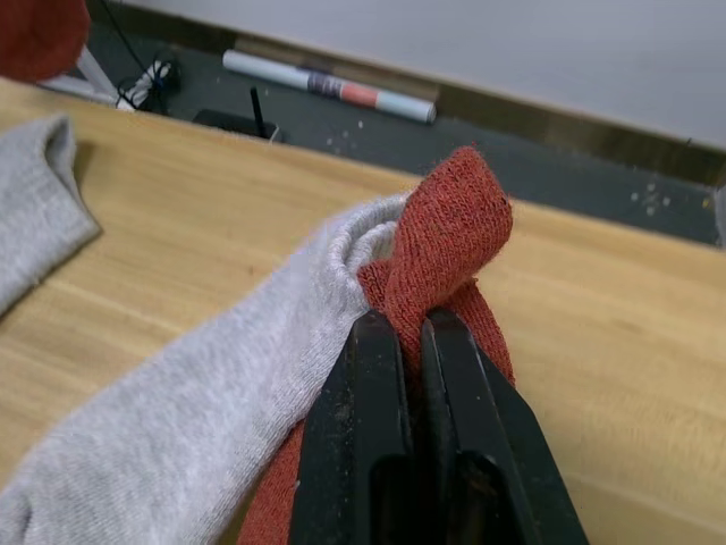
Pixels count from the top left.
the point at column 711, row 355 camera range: 15.3 cm
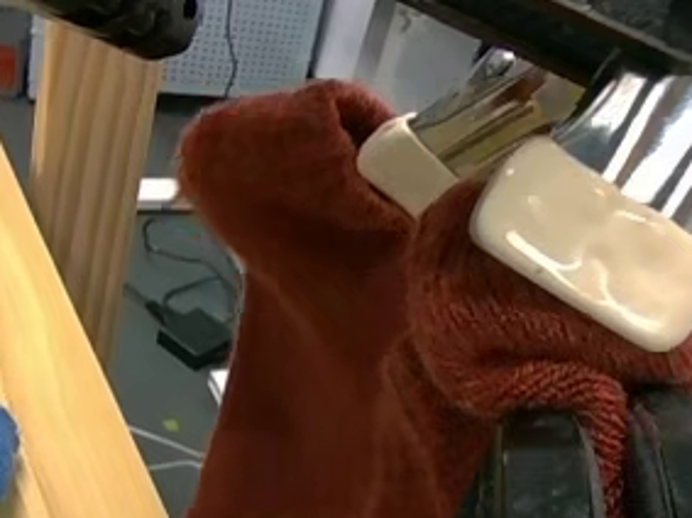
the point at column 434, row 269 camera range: 8.7 cm
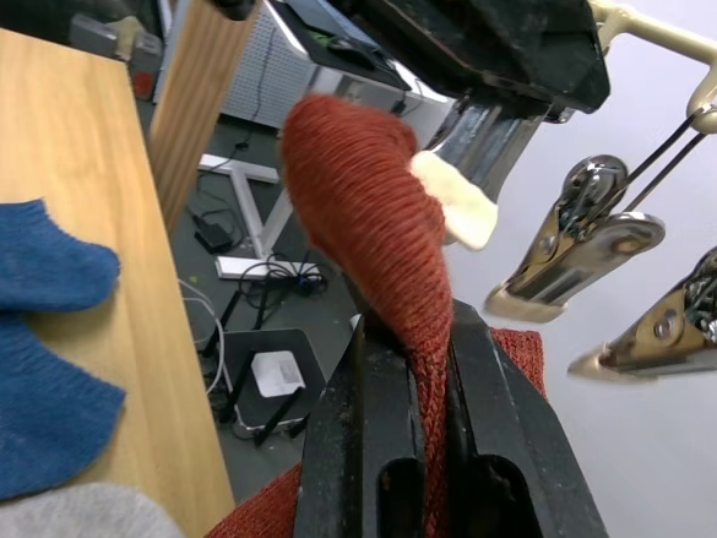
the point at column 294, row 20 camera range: 101.1 cm
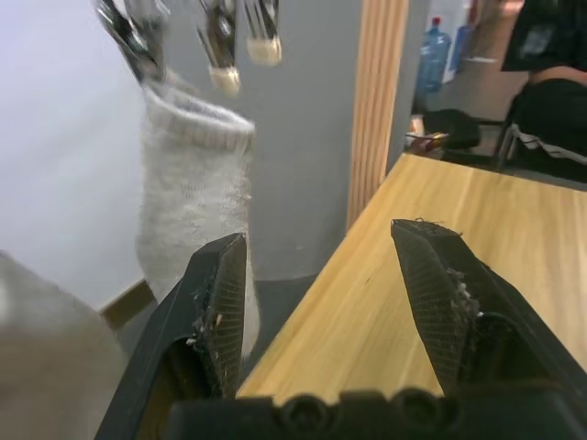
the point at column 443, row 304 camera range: 7.3 cm
